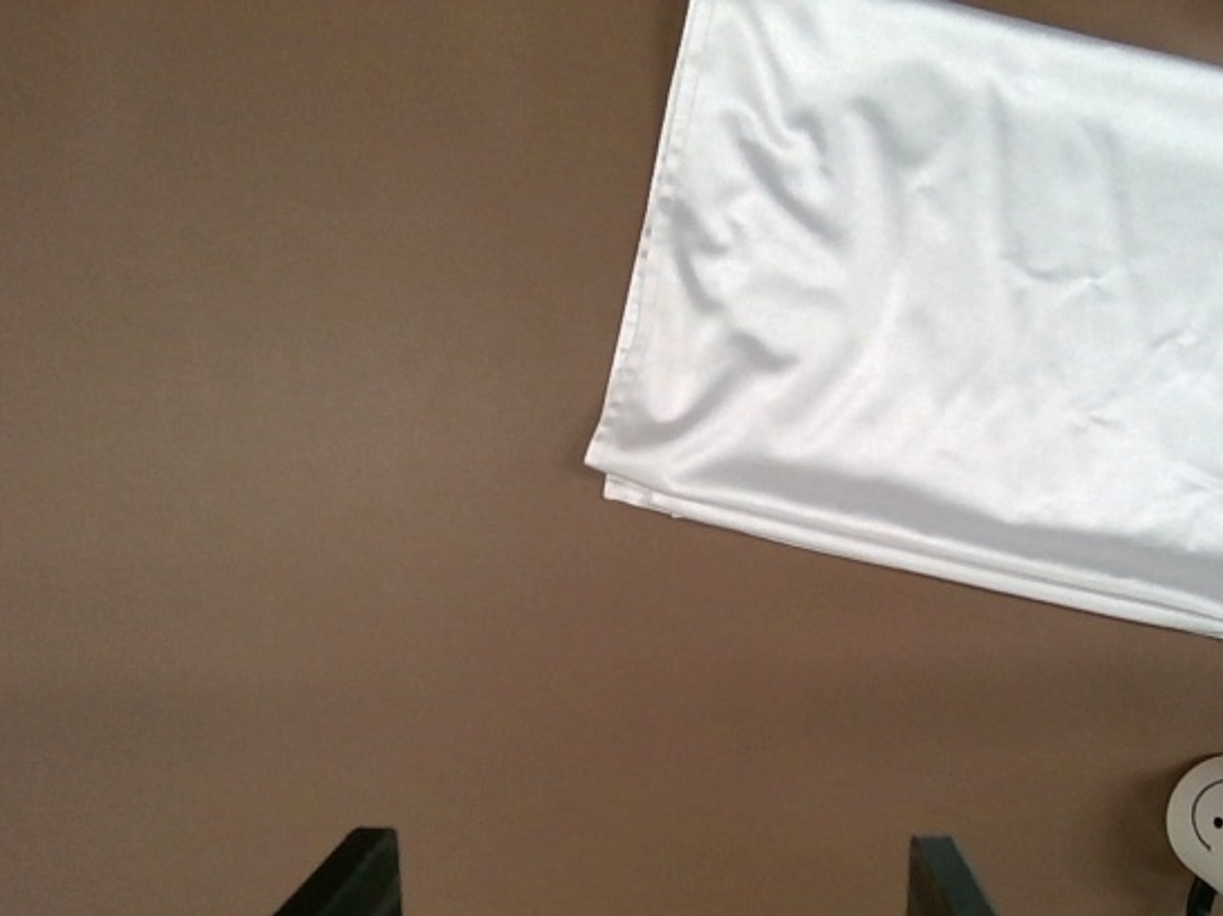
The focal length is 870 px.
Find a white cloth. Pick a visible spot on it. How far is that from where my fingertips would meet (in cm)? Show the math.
Where the fingertips would meet: at (655, 875), depth ≈ 16.4 cm
White cloth: at (1020, 307), depth ≈ 55.4 cm
Forward = object depth - fingertip depth = 55.4 - 16.4 = 39.0 cm
Right of the fingertips ≈ 20.9 cm
Down from the fingertips ≈ -21.6 cm
Straight-line distance = √(forward² + right² + down²) = √(39.0² + 20.9² + (-21.6)²) = 49.2 cm
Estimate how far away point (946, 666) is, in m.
0.570
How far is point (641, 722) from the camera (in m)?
0.568
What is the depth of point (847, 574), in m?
0.565
